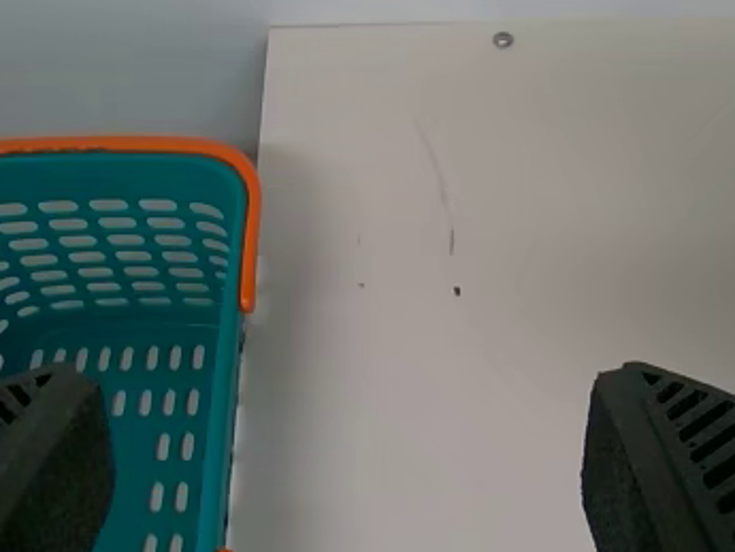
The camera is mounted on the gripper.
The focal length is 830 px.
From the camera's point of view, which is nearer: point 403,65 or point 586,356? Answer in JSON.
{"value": "point 586,356"}
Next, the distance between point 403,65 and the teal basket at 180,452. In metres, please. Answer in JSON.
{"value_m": 0.305}
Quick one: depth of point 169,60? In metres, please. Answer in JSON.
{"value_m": 0.619}
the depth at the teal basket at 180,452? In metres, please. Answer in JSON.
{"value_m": 0.565}
